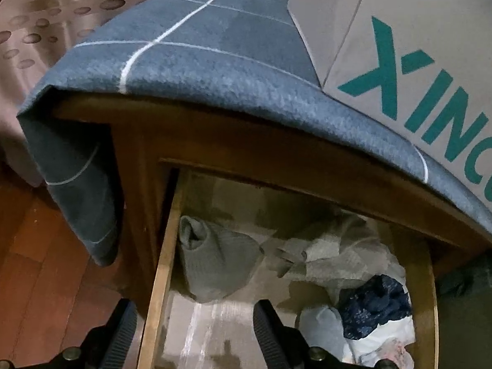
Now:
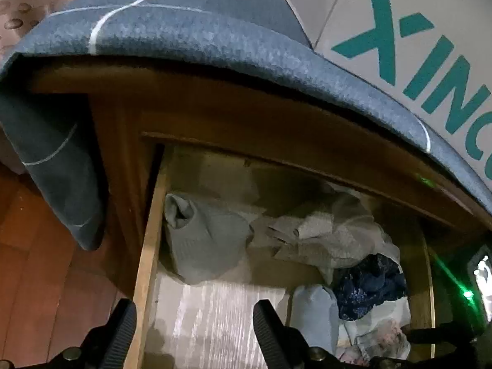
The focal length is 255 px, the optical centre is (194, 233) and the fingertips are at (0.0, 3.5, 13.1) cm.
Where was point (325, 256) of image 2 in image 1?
[332, 277]
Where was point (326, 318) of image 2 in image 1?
[332, 337]
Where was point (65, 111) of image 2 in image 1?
[86, 135]
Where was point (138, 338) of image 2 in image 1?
[149, 351]
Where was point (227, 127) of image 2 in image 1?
[241, 156]
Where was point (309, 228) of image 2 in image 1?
[316, 250]
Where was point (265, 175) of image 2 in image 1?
[275, 197]
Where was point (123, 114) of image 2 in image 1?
[142, 141]
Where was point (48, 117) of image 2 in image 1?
[70, 140]
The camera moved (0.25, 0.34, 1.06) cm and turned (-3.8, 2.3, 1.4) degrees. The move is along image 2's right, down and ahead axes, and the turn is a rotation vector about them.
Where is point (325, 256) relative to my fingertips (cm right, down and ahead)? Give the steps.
Match in image 1: (332, 277)
Lens distortion: too large to triangulate
Depth by eye ≈ 23.8 cm
Right of the camera ≈ 13.5 cm
Down from the camera ≈ 2.4 cm
From the fingertips = (right, down, depth) − fingertips = (13.5, 2.4, 23.8) − (0.0, 3.5, 13.1) = (13.5, -1.1, 10.7) cm
Between the fingers? no
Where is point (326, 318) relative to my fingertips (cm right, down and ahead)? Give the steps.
Match in image 1: (332, 337)
Lens distortion: too large to triangulate
Depth by eye ≈ 21.8 cm
Right of the camera ≈ 13.1 cm
Down from the camera ≈ 8.4 cm
From the fingertips = (right, down, depth) − fingertips = (13.1, 8.4, 21.8) − (0.0, 3.5, 13.1) = (13.1, 4.9, 8.7) cm
Between the fingers? no
